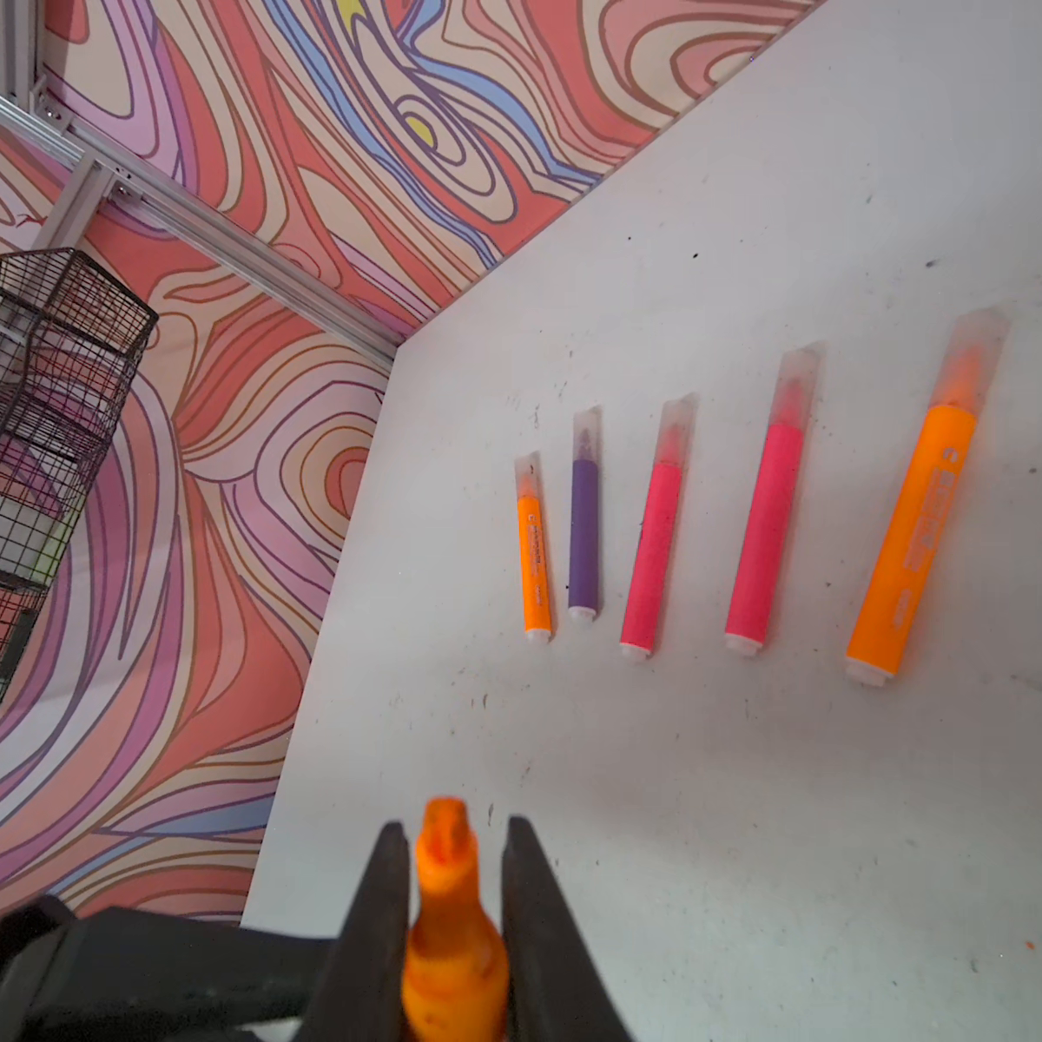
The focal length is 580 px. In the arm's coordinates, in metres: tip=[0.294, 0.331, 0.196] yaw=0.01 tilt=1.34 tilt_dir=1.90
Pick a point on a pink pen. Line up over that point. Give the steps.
Pink pen: at (796, 381)
Going straight down, the gripper lands at: (912, 942)
Offset right in the image ≈ 0.052 m (measured parallel to the ground, though from here the point appears left of the landing spot)
Offset up in the image ≈ 0.197 m
Image right, in the arm's axes = (cos(yaw), sin(yaw)) = (cos(0.01), sin(0.01)) = (1.000, 0.010)
Image up, in the arm's axes = (-sin(yaw), cos(yaw)) = (-0.010, 1.000)
Move = offset right * image right + offset up * image up = 0.052 * (1.000, 0.010) + 0.197 * (-0.010, 1.000) = (0.050, 0.198) m
New position = tip + move = (0.294, 0.331) + (0.050, 0.198) = (0.344, 0.529) m
Distance to move = sqrt(0.050^2 + 0.198^2) = 0.204 m
Lined up to begin with (within 0.02 m)? 0.204 >= 0.02, so no
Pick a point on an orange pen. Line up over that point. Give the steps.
Orange pen: at (981, 331)
Going straight down, the gripper lands at: (912, 942)
Offset right in the image ≈ 0.109 m
Offset up in the image ≈ 0.166 m
Image right, in the arm's axes = (cos(yaw), sin(yaw)) = (cos(0.01), sin(0.01)) = (1.000, 0.010)
Image up, in the arm's axes = (-sin(yaw), cos(yaw)) = (-0.010, 1.000)
Move = offset right * image right + offset up * image up = 0.109 * (1.000, 0.010) + 0.166 * (-0.010, 1.000) = (0.107, 0.167) m
New position = tip + move = (0.294, 0.331) + (0.107, 0.167) = (0.401, 0.498) m
Distance to move = sqrt(0.107^2 + 0.167^2) = 0.198 m
Lined up to begin with (within 0.02 m)? 0.198 >= 0.02, so no
